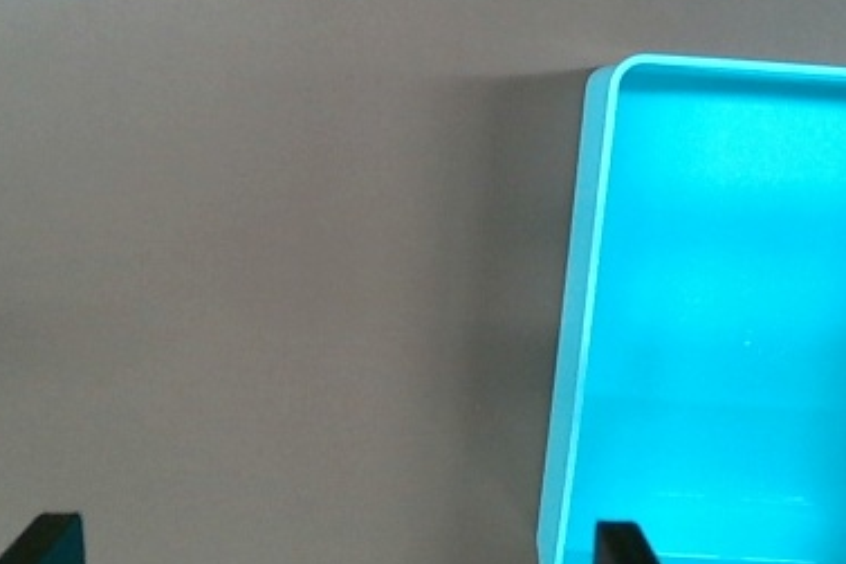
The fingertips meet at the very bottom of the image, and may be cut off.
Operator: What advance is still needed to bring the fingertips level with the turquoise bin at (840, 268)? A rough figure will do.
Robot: The axial distance from the jaws to the turquoise bin is 34 cm.
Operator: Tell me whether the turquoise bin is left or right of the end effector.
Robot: Relative to the end effector, the turquoise bin falls on the right.
